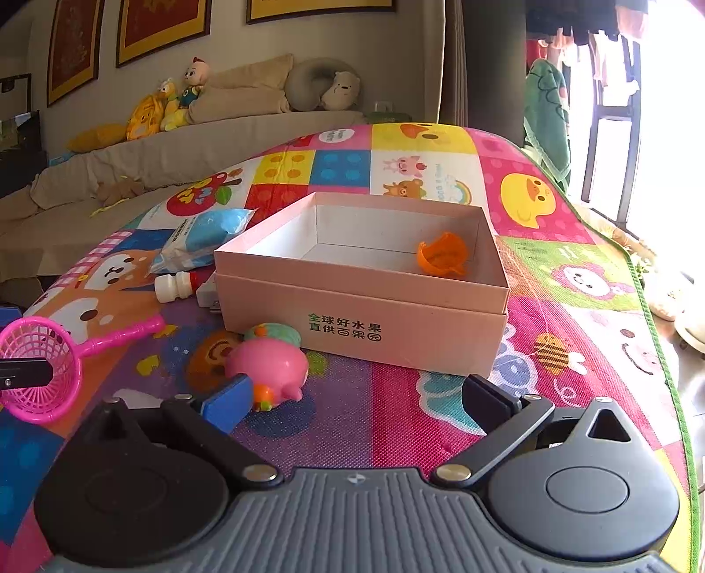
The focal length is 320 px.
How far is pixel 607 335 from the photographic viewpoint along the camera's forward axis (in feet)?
0.831

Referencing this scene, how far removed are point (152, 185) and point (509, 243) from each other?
153.1cm

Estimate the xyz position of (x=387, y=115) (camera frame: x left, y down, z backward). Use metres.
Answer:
(-0.112, -0.668, -1.067)

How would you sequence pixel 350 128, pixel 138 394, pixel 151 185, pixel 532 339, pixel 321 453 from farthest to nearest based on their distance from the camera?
pixel 151 185
pixel 350 128
pixel 532 339
pixel 138 394
pixel 321 453

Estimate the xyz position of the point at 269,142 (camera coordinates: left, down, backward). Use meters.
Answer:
(0.343, -0.617, -1.170)

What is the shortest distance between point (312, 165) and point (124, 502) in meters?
0.568

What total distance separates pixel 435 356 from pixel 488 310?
0.047 meters

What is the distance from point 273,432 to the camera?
0.169m

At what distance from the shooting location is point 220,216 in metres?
0.340

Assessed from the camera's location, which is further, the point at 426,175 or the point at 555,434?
the point at 426,175

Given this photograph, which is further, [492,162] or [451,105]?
[451,105]

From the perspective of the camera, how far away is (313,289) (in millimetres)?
205

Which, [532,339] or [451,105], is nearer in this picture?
[532,339]

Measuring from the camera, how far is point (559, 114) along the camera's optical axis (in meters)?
1.101

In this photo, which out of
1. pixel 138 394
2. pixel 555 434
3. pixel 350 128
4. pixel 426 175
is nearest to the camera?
pixel 555 434

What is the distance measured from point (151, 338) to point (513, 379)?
28.3 centimetres

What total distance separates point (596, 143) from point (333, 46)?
2.662 metres

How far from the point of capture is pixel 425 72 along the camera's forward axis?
0.764 meters

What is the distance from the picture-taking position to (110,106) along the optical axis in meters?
1.301

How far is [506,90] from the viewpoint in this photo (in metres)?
0.881

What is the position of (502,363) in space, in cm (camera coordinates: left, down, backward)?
(-10.6, 4.8, -21.9)

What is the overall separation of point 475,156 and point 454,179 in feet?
0.260

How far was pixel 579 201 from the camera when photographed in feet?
8.326
